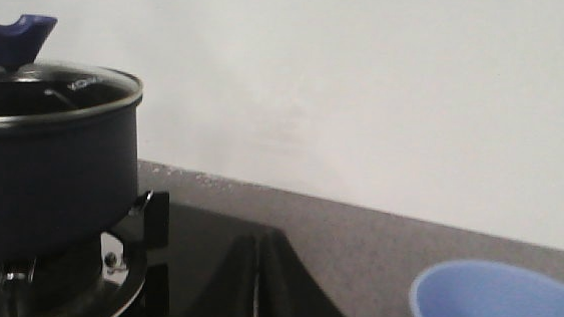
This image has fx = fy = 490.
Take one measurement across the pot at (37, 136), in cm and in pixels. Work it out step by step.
Real span ≈ 15.5 cm
Edge pixels: (40, 16), (40, 255)
Span in pixels = 255 - 16 = 239 px
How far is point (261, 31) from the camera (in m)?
0.546
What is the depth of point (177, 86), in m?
0.607
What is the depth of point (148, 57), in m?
0.612
